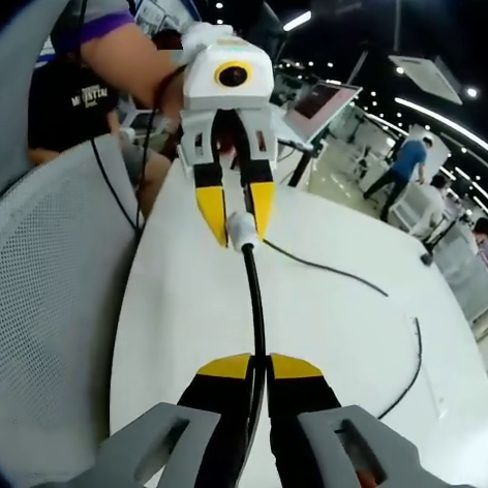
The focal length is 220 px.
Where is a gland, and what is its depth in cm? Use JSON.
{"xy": [243, 232], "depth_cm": 15.5}
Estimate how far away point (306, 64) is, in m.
3.910
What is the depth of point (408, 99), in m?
3.133
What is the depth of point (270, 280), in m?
0.357
